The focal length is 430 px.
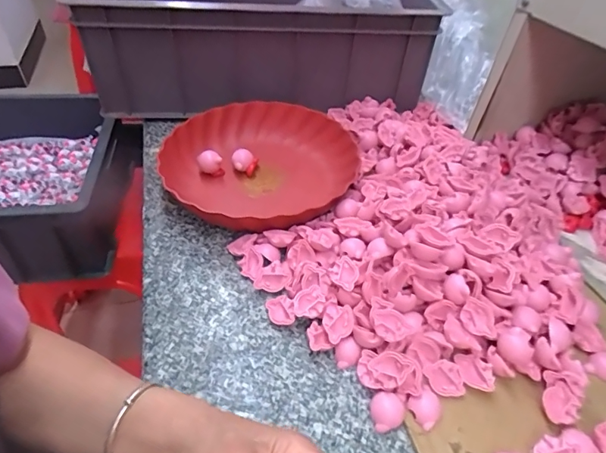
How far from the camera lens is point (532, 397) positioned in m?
0.366

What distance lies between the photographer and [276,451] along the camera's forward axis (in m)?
0.256

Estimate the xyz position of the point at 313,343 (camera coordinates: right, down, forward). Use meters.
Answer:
(0.010, 0.107, 0.388)

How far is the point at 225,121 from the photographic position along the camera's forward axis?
0.624 meters

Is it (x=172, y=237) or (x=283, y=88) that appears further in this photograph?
(x=283, y=88)

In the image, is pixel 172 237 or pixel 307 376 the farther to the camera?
pixel 172 237

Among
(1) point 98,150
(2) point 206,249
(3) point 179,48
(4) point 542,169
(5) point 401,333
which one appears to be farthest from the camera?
(1) point 98,150

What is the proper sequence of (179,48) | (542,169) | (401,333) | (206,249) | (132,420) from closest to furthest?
(132,420), (401,333), (206,249), (542,169), (179,48)

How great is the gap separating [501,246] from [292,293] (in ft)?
0.693

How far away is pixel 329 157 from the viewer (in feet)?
1.940

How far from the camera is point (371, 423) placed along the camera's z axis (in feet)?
1.156

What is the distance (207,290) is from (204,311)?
2.6cm

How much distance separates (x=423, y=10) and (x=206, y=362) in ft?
1.763

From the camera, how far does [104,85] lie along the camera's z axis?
0.625m

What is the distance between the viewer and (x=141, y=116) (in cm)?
66.3

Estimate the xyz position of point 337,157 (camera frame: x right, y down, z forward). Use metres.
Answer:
(0.047, -0.094, 0.581)

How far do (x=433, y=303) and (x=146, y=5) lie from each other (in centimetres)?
51.0

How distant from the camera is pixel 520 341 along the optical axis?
369 mm

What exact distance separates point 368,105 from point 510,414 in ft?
1.594

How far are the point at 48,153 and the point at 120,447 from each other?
76.9cm

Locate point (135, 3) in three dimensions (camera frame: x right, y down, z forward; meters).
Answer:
(-0.217, -0.289, 0.553)

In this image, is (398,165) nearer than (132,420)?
No

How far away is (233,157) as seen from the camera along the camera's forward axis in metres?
0.572
